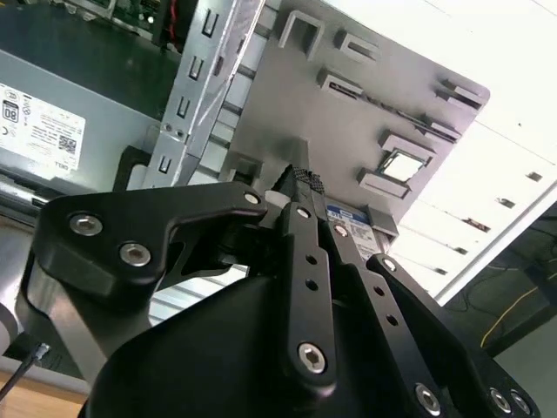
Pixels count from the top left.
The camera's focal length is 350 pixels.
Say the depth of pixel (x=533, y=237). In centimeters, please.
About 138.7 cm.
Report the depth value at pixel (x=411, y=28). In centimeters, please.
Roughly 31.2 cm from the viewpoint.
So how far is pixel (x=531, y=280) from pixel (x=120, y=329), in centimeters?
They're about 192.3 cm apart.
